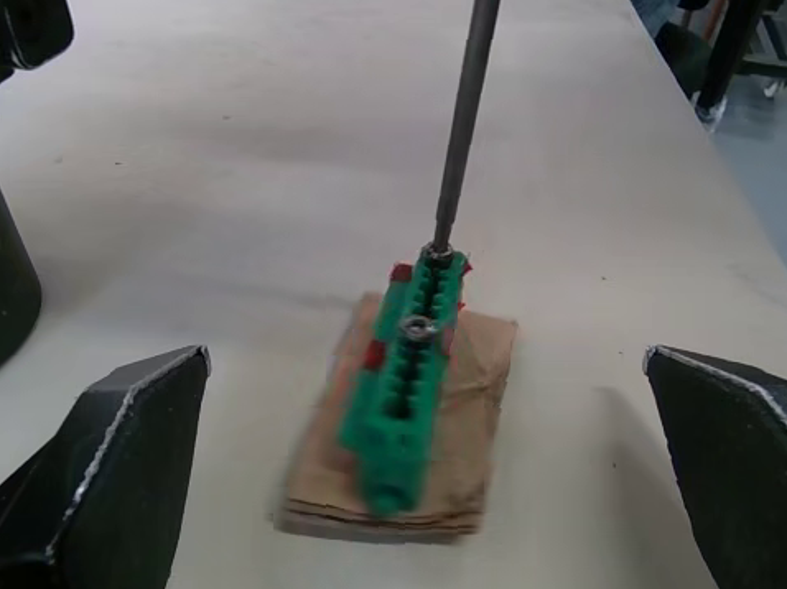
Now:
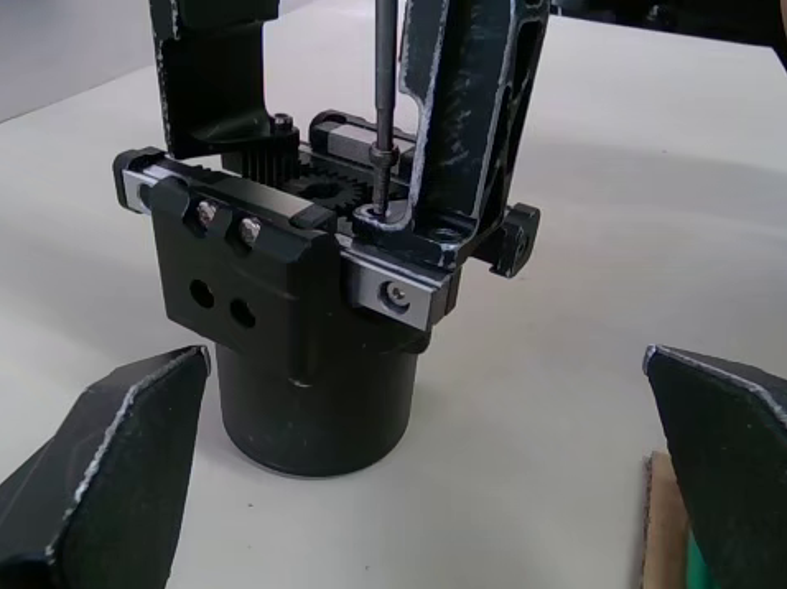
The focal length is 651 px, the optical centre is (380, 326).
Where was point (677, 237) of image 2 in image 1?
[419, 47]
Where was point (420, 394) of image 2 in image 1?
[64, 280]
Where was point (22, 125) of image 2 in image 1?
out of view
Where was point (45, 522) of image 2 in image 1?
on the gripper
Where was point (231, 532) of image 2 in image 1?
out of view
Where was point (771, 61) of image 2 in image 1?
out of view
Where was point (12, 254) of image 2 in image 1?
out of view
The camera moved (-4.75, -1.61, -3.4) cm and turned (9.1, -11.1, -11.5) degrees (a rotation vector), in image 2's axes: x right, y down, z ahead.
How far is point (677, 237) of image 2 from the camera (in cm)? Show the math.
Match in image 1: (419, 47)
Lens distortion: small
Without the rotation = (419, 47) rotated by (-9.1, 11.1, 11.5) degrees = (587, 180)
Parallax in x = 587 − 677 = -90 px
Pixels from centre = 587 − 380 = 207 px
Depth = (focal length × move right − pixels from centre × move ahead) ÷ parallax = (651 × (-4.75) − 207 × (-3.4)) ÷ (-90) = (-3092.25 − (-703.8)) ÷ (-90) = -2388.45 ÷ (-90) = 26.5 cm
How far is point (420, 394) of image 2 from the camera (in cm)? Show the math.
Match in image 1: (64, 280)
Lens distortion: small
Without the rotation = (64, 280) rotated by (-9.1, 11.1, 11.5) degrees = (213, 337)
Parallax in x = 213 − 420 = -207 px
Pixels from centre = 213 − 380 = -167 px
Depth = (focal length × move right − pixels from centre × move ahead) ÷ parallax = (651 × (-4.75) − (-167) × (-3.4)) ÷ (-207) = (-3092.25 − 567.8) ÷ (-207) = -3660.05 ÷ (-207) = 17.7 cm
